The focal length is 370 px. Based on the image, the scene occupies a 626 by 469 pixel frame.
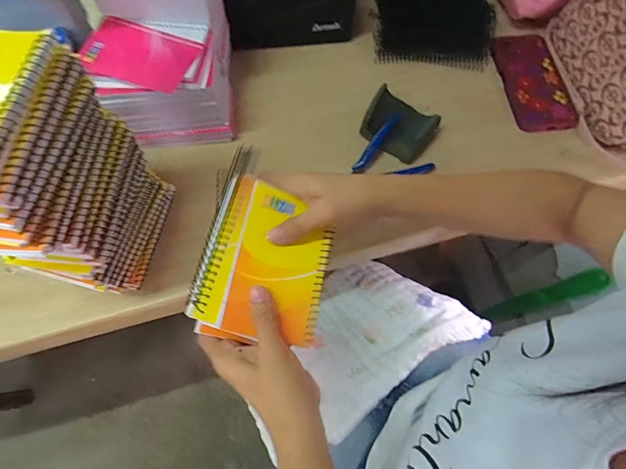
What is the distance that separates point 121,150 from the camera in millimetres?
349

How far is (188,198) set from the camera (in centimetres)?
48.8

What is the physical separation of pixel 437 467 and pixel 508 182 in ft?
0.844

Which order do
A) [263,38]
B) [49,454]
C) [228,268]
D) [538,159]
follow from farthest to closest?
[49,454], [263,38], [538,159], [228,268]

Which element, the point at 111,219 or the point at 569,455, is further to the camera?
the point at 111,219

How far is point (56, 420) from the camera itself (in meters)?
1.245

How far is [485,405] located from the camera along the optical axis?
262mm

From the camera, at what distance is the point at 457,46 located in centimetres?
59.5

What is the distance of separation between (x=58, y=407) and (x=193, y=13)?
136.6 centimetres

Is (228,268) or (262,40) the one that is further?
(262,40)

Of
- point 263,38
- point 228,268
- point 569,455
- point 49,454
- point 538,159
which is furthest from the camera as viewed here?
point 49,454

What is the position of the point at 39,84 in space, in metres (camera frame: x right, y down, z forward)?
(-0.185, -0.101, 0.252)

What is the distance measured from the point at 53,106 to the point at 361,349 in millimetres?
489

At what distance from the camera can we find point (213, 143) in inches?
20.25

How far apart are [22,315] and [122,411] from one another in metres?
0.978

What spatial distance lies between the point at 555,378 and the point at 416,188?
17.9cm

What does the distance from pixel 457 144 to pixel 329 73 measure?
0.214 meters

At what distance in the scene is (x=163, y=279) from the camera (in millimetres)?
447

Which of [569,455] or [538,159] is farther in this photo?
[538,159]

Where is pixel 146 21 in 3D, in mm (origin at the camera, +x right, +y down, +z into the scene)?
(-197, -252, 444)

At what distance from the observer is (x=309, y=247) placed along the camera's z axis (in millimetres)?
340

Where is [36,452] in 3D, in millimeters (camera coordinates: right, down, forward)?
(-873, 686, 1180)

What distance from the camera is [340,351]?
59.6 cm
